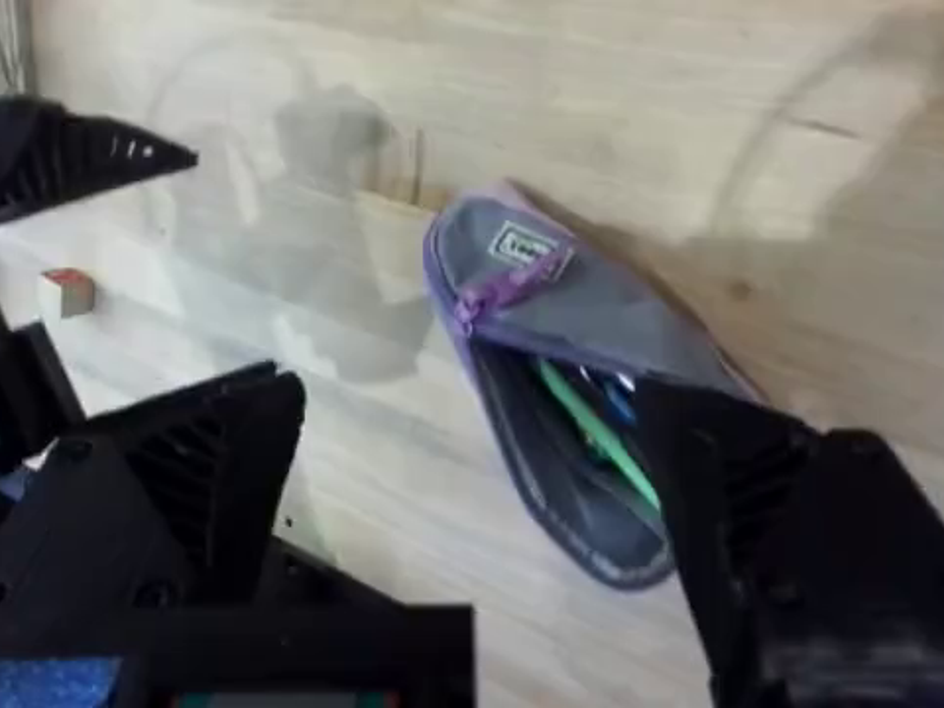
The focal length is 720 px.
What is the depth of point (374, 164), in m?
0.45
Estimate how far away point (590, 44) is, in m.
0.38
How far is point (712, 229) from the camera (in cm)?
37.0
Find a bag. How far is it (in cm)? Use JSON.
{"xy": [561, 327], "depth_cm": 32.7}
